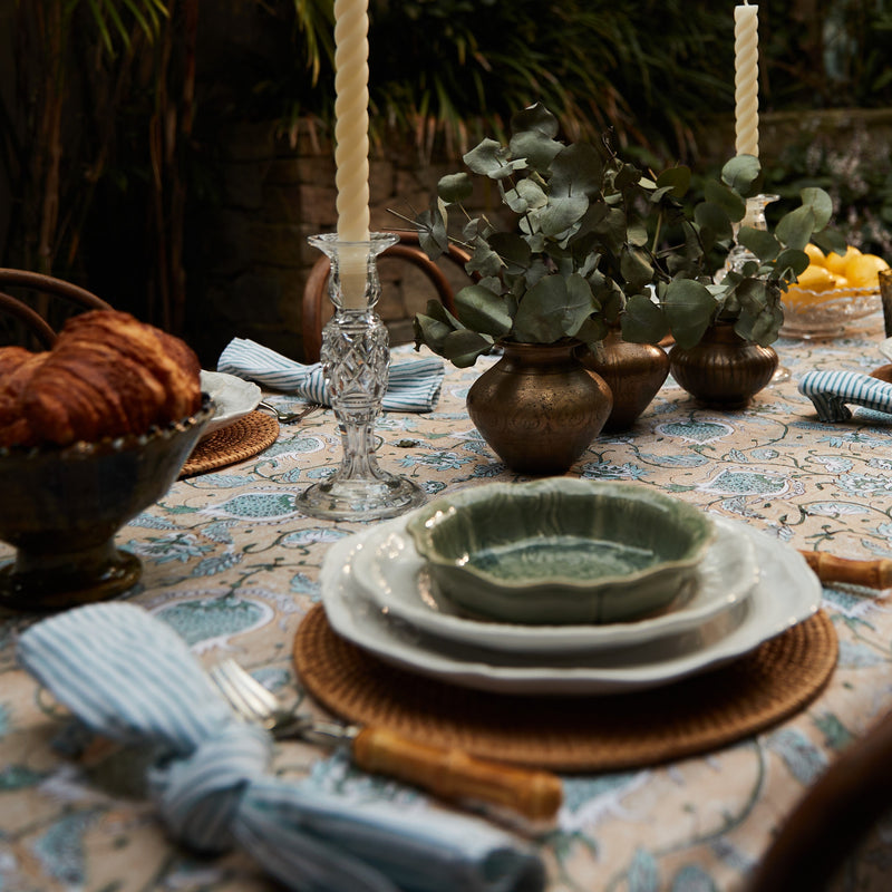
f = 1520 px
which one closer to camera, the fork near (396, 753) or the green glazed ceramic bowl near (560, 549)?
It's the fork.
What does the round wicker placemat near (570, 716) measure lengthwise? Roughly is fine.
About 28 cm.
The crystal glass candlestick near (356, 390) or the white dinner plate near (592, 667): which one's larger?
Looks like the white dinner plate.
